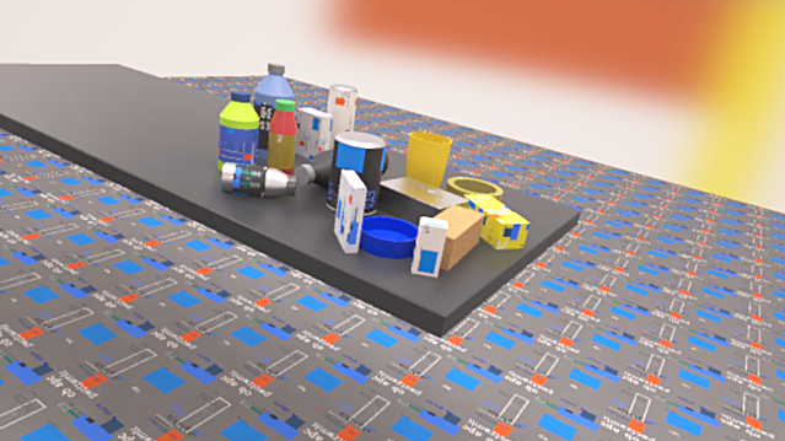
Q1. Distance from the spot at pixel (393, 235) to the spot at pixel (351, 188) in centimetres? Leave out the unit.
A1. 11

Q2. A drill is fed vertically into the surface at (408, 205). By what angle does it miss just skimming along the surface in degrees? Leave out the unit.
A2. 0

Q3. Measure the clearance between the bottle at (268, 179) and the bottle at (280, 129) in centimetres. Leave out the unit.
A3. 8

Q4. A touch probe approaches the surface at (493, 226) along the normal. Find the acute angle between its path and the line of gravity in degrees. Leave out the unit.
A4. 89

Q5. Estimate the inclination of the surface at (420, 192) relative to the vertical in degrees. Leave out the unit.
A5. 90

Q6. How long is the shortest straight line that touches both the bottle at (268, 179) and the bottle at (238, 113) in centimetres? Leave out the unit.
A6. 7

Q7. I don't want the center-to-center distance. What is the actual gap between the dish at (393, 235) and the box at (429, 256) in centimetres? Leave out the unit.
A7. 2

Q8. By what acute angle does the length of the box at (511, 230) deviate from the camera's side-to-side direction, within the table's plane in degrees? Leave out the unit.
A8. 69

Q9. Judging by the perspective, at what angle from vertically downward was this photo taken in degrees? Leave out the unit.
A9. 69

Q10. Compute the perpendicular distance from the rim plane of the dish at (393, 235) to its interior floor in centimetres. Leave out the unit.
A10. 2

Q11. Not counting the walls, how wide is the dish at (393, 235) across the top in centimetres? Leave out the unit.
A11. 8

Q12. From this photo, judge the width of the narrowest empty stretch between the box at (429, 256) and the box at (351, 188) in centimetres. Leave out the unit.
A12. 7

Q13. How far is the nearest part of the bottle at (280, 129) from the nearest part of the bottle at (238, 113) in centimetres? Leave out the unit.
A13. 2

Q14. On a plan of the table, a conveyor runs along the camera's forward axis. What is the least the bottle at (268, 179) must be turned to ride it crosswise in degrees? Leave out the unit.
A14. 5

